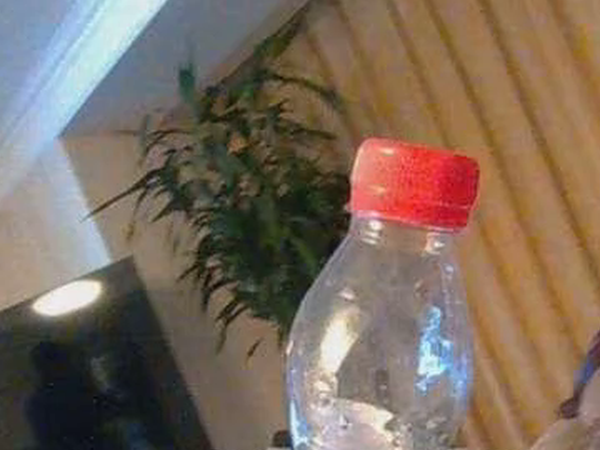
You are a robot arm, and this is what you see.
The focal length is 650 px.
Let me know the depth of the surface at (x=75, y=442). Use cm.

The camera is separated from the surface at (x=75, y=442) by 231.8 cm.

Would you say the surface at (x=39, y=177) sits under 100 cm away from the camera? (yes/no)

No

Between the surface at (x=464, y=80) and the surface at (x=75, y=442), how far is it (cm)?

A straight line from the surface at (x=75, y=442) to the surface at (x=464, y=80) would be 192.0 cm long.

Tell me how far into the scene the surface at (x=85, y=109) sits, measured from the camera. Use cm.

The surface at (x=85, y=109) lies at roughly 272.6 cm from the camera.

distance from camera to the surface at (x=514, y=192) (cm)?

Seen from the camera, the surface at (x=514, y=192) lies at a depth of 233.6 cm.

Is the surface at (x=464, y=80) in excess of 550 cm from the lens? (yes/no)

No

